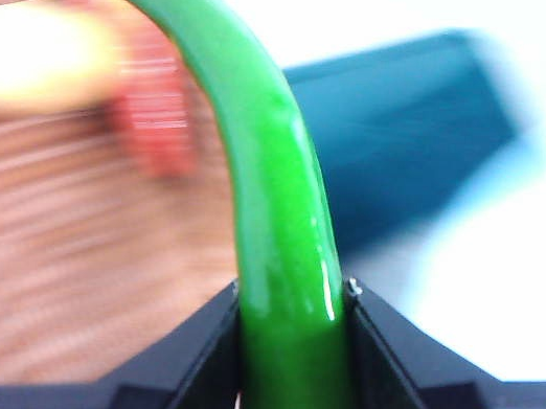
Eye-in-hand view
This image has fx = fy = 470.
Operator: Measured from the camera, is the green pepper seen at x=273, y=217 farther than the point at x=391, y=16?
A. Yes
B. No
Robot: B.
Operator: How far does the camera sit from the point at x=454, y=351?
A. 2.5 cm
B. 8.7 cm
C. 1.3 cm
D. 4.6 cm
Robot: B.
Operator: Need to know the nearer one: the point at x=16, y=130 or the point at x=471, y=6.
A. the point at x=16, y=130
B. the point at x=471, y=6
Robot: A.
Operator: What's the distance to the point at x=526, y=39 from the camera position?
A. 46.9 cm
B. 25.0 cm
C. 88.0 cm
D. 13.3 cm
Robot: A.
Operator: Can you estimate how far the point at x=543, y=59 is from the green pepper seen at x=273, y=217?
A. 71.0 cm
B. 47.4 cm
Robot: B.
